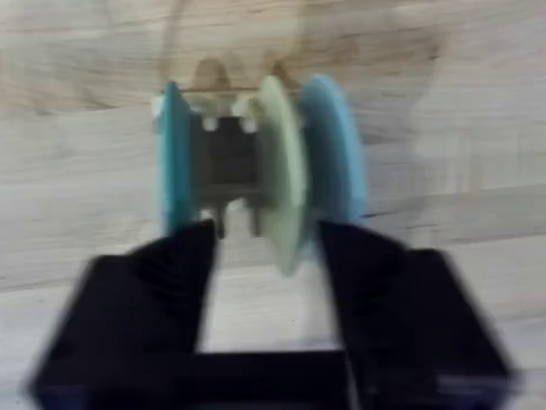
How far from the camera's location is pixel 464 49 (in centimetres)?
28.3

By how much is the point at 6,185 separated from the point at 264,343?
24.3 cm

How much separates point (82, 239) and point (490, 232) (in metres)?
0.325

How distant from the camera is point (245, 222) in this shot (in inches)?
12.79

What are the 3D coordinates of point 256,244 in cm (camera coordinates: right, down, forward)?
(-1.3, 3.1, 33.2)

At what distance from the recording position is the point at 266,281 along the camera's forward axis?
346 mm

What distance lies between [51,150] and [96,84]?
0.060 meters

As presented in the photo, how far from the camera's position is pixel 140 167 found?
0.994 feet

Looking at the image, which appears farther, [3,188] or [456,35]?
[3,188]

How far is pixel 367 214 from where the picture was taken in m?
0.328

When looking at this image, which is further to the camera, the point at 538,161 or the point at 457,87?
the point at 538,161

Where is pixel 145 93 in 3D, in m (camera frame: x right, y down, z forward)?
(-0.088, -0.076, 0.283)

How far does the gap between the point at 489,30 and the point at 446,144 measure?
0.080m

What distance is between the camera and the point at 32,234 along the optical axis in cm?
31.8

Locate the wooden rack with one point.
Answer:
(228,160)

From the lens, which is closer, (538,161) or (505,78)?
(505,78)

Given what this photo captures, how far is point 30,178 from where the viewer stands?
0.301 meters

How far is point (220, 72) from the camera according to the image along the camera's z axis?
0.280 metres
